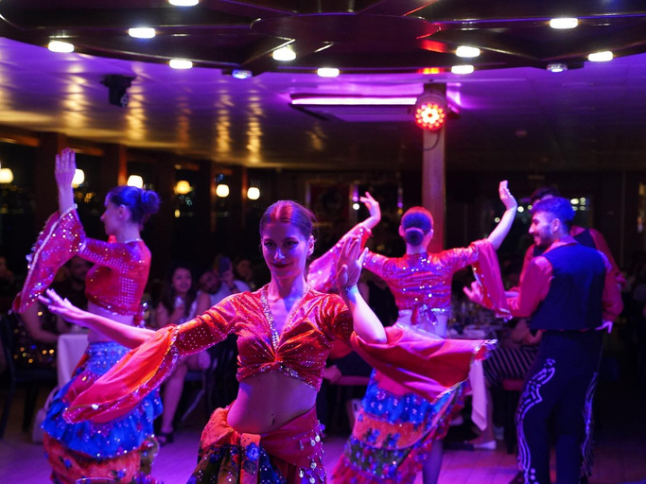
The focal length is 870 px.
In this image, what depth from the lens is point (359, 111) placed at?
778 centimetres

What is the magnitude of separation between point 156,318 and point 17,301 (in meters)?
2.91

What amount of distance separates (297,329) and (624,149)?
36.7ft

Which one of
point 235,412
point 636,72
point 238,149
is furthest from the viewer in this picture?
point 238,149

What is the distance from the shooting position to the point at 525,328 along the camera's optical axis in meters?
6.55

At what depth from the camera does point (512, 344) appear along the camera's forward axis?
6.67 m

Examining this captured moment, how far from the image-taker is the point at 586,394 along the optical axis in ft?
14.6

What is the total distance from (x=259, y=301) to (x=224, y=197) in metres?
15.0

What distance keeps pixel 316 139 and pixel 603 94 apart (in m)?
5.17

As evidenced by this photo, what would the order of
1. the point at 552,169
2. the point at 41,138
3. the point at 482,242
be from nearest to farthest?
the point at 482,242, the point at 41,138, the point at 552,169

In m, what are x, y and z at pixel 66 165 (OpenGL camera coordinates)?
(-1.12, 0.33, -3.82)

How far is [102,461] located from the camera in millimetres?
3840

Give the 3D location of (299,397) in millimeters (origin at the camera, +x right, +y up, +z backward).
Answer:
(-68, -449, -2520)

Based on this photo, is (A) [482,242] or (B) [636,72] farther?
(B) [636,72]

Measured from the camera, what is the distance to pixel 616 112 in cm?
848

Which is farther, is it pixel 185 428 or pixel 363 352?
pixel 185 428

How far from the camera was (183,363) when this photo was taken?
6618mm

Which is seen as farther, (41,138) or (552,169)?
(552,169)

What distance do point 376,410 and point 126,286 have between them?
141 centimetres

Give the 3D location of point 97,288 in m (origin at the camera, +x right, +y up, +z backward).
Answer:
(-1.05, -0.22, -4.06)

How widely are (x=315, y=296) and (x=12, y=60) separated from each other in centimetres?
441

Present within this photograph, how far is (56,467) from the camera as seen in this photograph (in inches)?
154

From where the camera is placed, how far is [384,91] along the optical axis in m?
7.24
